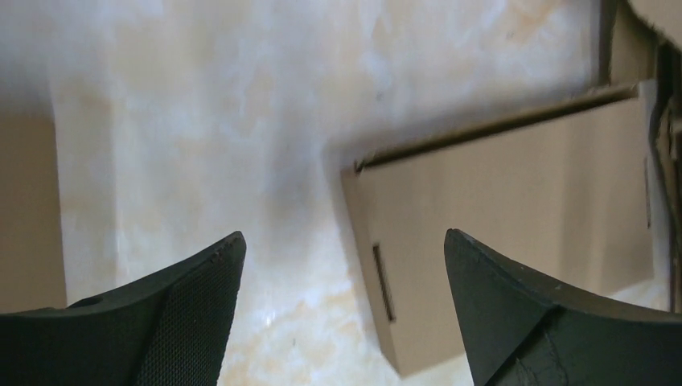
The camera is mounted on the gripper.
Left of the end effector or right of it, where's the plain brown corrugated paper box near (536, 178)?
right
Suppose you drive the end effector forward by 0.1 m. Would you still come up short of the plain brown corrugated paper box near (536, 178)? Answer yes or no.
No.
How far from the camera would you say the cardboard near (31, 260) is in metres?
0.157
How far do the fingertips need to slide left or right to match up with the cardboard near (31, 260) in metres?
0.144 to the left
